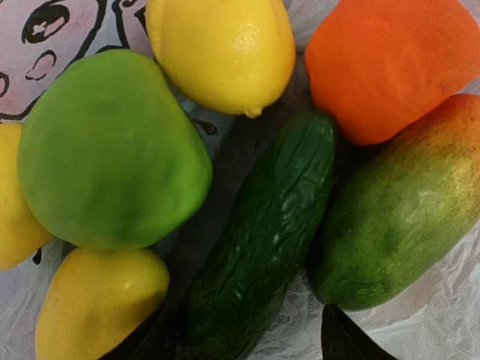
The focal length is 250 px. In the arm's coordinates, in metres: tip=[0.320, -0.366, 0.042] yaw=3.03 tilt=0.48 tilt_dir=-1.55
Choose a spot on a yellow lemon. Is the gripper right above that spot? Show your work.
Yellow lemon: pixel (221, 49)
Spot straight below the gripper: (249, 318)
Error right in the picture ≈ -0.008 m
Error up in the picture ≈ 0.099 m
Picture right, in the arm's axes = (cos(yaw), sin(yaw)) = (cos(3.03), sin(3.03)) = (-0.994, 0.111)
Picture up, in the arm's axes = (-sin(yaw), cos(yaw)) = (-0.111, -0.994)
Move = error right * picture right + error up * picture up = -0.008 * (-0.994, 0.111) + 0.099 * (-0.111, -0.994) = (-0.003, -0.099) m
Goal = tip + move = (0.320, -0.366) + (-0.003, -0.099) = (0.317, -0.465) m
Distance to move = sqrt((-0.003)^2 + (-0.099)^2) = 0.099 m
Lined up (within 0.02 m)? 0.099 >= 0.02, so no
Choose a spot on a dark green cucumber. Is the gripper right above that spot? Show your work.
Dark green cucumber: pixel (262, 239)
Spot straight below the gripper: (249, 318)
Error right in the picture ≈ 0.005 m
Error up in the picture ≈ 0.036 m
Picture right, in the arm's axes = (cos(yaw), sin(yaw)) = (cos(3.03), sin(3.03)) = (-0.994, 0.111)
Picture up, in the arm's axes = (-sin(yaw), cos(yaw)) = (-0.111, -0.994)
Move = error right * picture right + error up * picture up = 0.005 * (-0.994, 0.111) + 0.036 * (-0.111, -0.994) = (-0.009, -0.035) m
Goal = tip + move = (0.320, -0.366) + (-0.009, -0.035) = (0.311, -0.401) m
Distance to move = sqrt((-0.009)^2 + (-0.035)^2) = 0.036 m
Lined up (within 0.02 m)? 0.036 >= 0.02, so no
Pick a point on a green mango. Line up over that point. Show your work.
Green mango: pixel (406, 217)
Spot straight below the gripper: (249, 318)
Error right in the picture ≈ 0.056 m
Error up in the picture ≈ 0.041 m
Picture right, in the arm's axes = (cos(yaw), sin(yaw)) = (cos(3.03), sin(3.03)) = (-0.994, 0.111)
Picture up, in the arm's axes = (-sin(yaw), cos(yaw)) = (-0.111, -0.994)
Move = error right * picture right + error up * picture up = 0.056 * (-0.994, 0.111) + 0.041 * (-0.111, -0.994) = (-0.060, -0.035) m
Goal = tip + move = (0.320, -0.366) + (-0.060, -0.035) = (0.260, -0.401) m
Distance to move = sqrt((-0.060)^2 + (-0.035)^2) = 0.069 m
Already lined up (within 0.02 m)? 0.069 >= 0.02, so no
